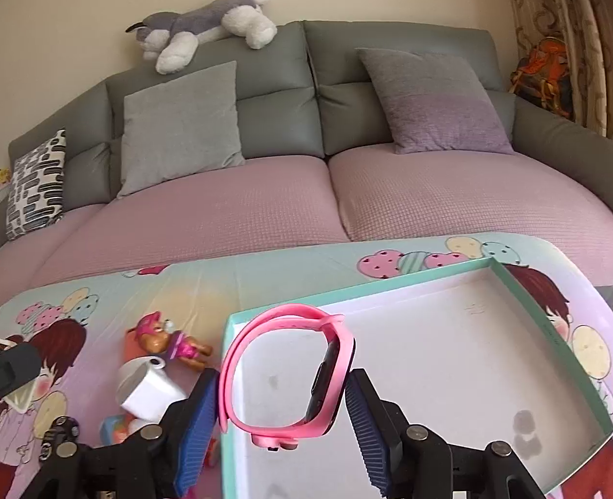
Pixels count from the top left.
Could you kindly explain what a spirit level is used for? A spirit level is used to check whether a surface is perfectly horizontal or vertical.
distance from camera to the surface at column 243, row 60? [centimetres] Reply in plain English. About 85 centimeters from the camera.
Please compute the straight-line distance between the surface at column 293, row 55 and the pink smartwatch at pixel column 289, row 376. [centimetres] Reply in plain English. About 102 centimeters apart.
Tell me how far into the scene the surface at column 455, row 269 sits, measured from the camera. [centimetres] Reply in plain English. I'd say 29 centimeters.
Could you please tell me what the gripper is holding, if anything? The gripper is holding a pink wristband-style watch.
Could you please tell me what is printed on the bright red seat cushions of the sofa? The seat cushions are pink, not red.
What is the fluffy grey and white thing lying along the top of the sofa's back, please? A stuffed toy animal
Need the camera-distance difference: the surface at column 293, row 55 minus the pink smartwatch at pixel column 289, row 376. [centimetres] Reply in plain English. The surface at column 293, row 55 sits 65 centimeters further back.
